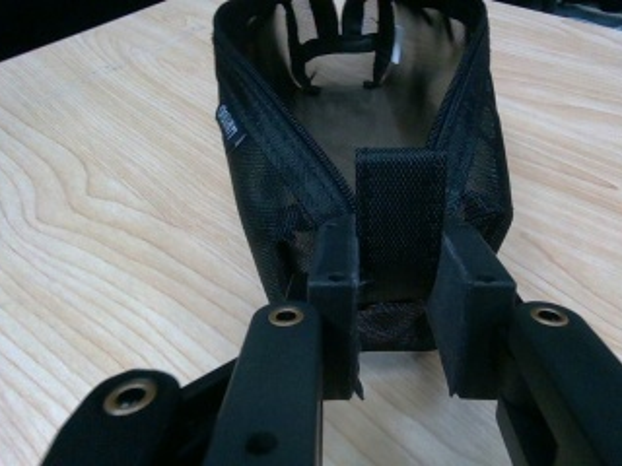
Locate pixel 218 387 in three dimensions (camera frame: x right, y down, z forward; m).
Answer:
(-0.015, 0.025, 0.070)

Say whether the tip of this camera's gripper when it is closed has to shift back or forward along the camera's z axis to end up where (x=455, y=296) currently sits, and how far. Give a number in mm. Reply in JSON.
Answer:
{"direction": "back", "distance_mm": 34}

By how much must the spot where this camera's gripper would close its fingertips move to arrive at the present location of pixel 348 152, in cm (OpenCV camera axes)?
(0.0, -4.8, 10.5)

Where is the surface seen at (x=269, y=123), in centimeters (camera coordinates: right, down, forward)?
(-1.0, -2.8, 11.0)

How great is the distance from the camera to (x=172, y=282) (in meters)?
0.188

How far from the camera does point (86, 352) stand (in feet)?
0.556

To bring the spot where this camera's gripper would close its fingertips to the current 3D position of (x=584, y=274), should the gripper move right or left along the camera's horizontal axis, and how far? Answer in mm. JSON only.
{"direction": "right", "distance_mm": 95}

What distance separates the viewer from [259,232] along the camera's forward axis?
0.109 m

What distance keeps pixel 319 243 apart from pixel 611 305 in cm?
13.8

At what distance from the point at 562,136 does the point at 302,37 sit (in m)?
0.163

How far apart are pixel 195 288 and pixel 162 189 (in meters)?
0.071

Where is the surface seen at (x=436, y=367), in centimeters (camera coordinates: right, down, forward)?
(4.5, 4.9, 14.8)

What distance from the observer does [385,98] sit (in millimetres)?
252

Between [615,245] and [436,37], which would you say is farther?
[436,37]

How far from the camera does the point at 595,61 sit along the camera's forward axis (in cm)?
28.0

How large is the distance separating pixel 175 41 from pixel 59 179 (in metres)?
0.168

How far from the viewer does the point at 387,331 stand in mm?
113

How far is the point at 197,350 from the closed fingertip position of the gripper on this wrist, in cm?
9.0

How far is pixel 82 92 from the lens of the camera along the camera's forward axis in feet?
1.009

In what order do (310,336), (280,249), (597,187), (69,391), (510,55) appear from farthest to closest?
1. (510,55)
2. (597,187)
3. (69,391)
4. (280,249)
5. (310,336)

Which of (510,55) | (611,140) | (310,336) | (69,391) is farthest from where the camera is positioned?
(510,55)

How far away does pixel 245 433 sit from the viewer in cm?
4.9

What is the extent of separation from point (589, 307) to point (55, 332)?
8.33 inches

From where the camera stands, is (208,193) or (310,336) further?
(208,193)

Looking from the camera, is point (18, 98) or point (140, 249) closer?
point (140, 249)

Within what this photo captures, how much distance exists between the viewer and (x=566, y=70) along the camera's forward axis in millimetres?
275

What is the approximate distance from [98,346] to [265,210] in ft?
0.350
